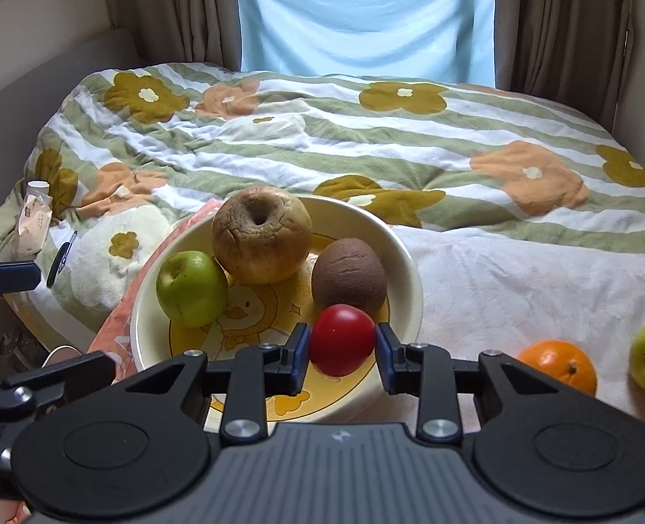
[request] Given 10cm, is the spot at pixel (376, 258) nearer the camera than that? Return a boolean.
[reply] false
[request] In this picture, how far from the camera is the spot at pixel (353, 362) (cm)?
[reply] 13.3cm
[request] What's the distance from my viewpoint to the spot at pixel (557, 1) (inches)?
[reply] 27.8in
